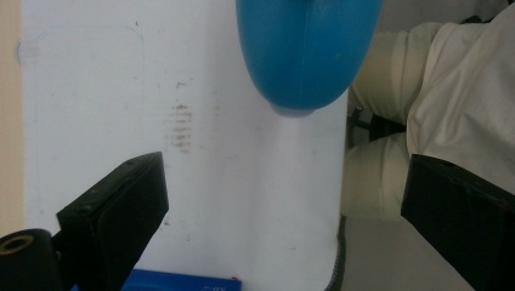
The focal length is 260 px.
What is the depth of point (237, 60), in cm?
37.5
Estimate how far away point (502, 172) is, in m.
0.34
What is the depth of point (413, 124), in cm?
45.6
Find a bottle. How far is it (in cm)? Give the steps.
Location: (307, 55)
Opposite edges: (243, 55), (364, 55)
Size in pixels = 364 - 243 = 121 px
True size: about 4.5 cm
Distance from the camera = focal length * true size / size in pixels = 260 * 4.5 / 121 = 9.7 cm
